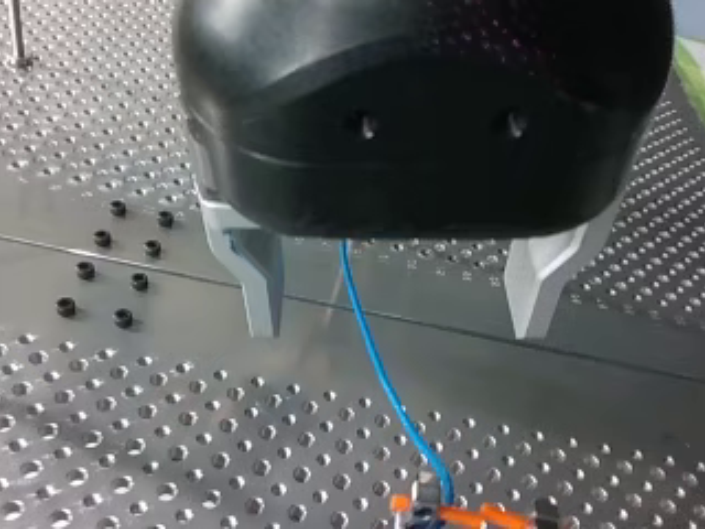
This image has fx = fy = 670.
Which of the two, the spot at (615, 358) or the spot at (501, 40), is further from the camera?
The spot at (615, 358)

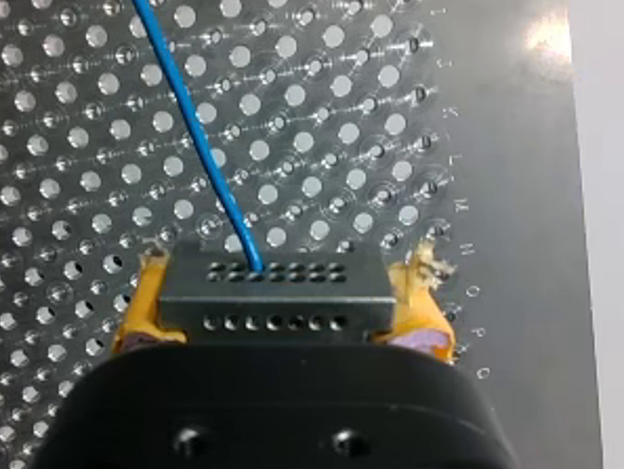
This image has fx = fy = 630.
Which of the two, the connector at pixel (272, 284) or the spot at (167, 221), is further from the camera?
The spot at (167, 221)

